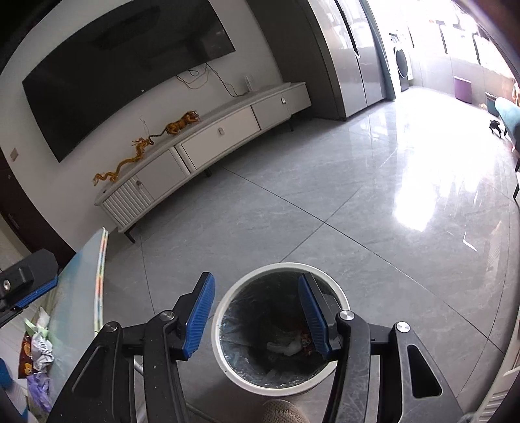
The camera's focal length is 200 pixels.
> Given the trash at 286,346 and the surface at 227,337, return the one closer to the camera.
The surface at 227,337
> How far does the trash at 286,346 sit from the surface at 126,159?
149.1 centimeters
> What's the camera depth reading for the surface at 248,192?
110.1 centimeters
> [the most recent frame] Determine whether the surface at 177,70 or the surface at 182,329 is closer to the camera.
The surface at 182,329
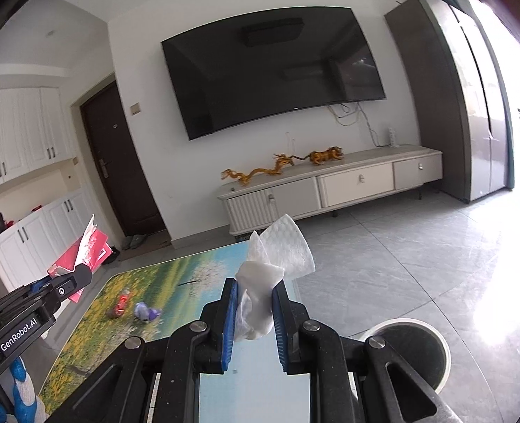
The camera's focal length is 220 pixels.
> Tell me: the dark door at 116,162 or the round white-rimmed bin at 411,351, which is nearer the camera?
The round white-rimmed bin
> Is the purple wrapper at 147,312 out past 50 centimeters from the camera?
Nope
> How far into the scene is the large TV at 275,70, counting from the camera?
129.5 centimeters
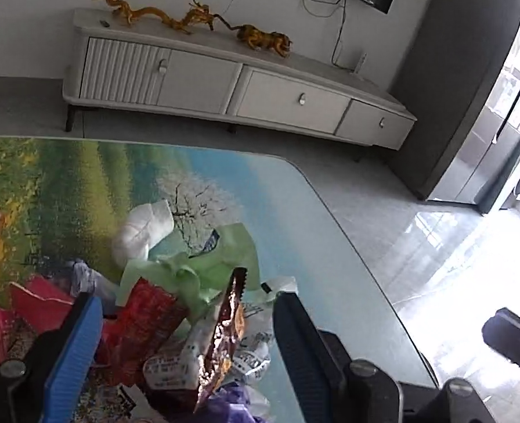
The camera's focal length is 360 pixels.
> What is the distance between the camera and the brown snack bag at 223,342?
19.2 centimeters
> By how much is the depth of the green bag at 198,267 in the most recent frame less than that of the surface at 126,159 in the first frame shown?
93.3 centimeters
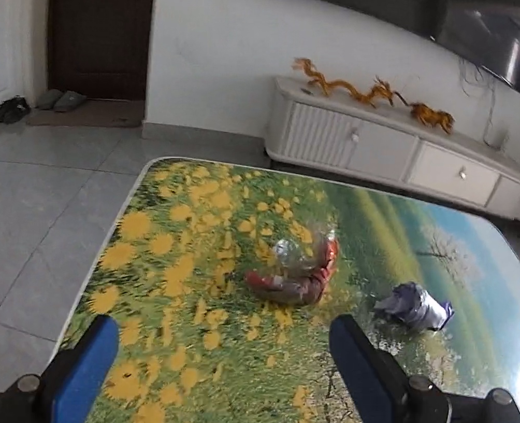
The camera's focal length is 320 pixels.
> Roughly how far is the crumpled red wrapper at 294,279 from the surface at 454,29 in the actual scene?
162.3 centimeters
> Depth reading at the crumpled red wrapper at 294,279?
24.5 centimeters
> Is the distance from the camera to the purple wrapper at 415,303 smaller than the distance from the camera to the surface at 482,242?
Yep
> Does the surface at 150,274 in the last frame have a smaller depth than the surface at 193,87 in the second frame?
Yep
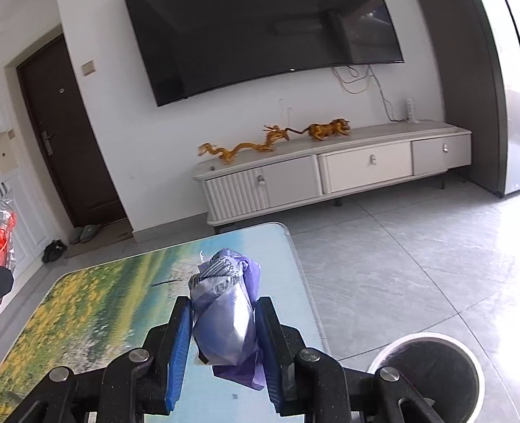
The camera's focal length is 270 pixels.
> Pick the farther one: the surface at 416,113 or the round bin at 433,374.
The surface at 416,113
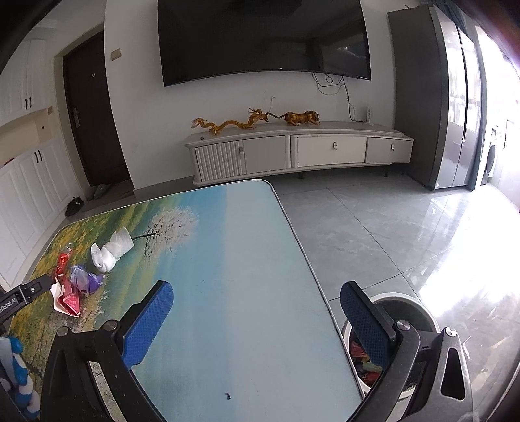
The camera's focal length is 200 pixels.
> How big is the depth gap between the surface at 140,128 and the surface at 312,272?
95.9 centimeters
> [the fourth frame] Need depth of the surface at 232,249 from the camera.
28.5 centimeters
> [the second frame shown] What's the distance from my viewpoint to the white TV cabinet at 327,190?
138.0 centimeters
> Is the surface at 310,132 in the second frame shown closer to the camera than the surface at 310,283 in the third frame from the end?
Nope
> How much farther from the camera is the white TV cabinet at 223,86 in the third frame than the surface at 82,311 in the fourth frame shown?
111.6 centimeters
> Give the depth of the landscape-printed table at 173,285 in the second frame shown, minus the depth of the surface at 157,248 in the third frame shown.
15.6 centimeters
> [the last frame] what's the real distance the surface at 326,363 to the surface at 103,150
255.5 centimeters
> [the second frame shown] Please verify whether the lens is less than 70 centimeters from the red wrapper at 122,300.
Yep
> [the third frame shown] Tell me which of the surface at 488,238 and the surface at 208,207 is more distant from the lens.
The surface at 488,238
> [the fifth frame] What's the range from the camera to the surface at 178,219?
171.5 centimeters
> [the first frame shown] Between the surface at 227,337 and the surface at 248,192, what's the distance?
85.6 centimeters
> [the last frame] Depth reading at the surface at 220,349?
14.9 centimeters
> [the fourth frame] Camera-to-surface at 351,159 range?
130.1 centimeters
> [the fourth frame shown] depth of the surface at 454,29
115.6 centimeters
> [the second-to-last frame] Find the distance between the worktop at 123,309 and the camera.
38.8 centimeters
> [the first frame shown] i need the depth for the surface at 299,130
149.1 centimeters
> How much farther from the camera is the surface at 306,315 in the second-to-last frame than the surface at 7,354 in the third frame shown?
13.6 centimeters
